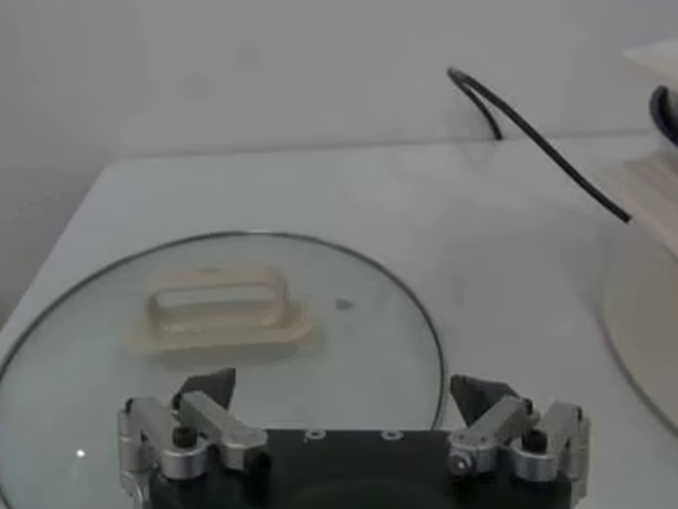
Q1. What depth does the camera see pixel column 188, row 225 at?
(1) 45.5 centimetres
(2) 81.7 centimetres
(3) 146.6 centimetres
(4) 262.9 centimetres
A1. 1

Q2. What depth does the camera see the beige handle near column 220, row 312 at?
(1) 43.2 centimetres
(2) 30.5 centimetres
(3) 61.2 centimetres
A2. 2

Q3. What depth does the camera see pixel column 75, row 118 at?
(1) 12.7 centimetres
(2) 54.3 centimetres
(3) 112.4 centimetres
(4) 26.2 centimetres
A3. 2

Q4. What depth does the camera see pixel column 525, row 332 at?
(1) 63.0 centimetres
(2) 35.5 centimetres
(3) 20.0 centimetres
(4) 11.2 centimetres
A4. 2

